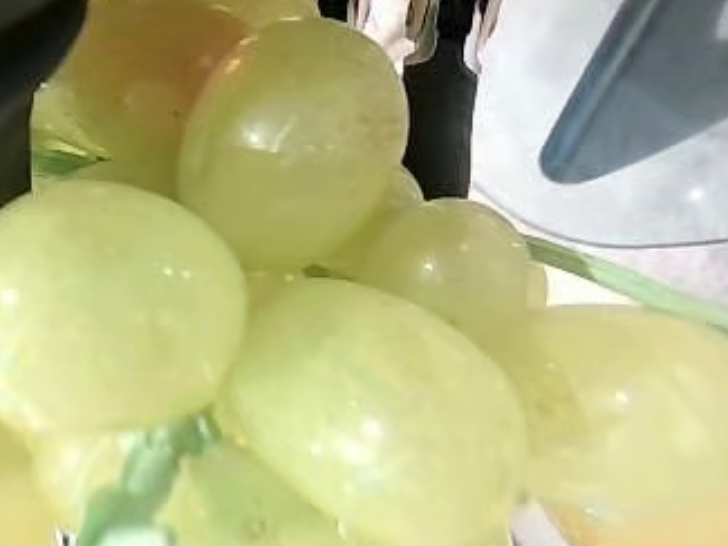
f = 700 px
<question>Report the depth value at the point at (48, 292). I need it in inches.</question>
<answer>2 inches</answer>
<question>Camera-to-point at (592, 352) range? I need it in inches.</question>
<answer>3 inches</answer>
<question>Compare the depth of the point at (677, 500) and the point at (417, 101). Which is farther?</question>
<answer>The point at (417, 101)</answer>
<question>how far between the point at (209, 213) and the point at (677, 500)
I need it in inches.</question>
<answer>2 inches</answer>
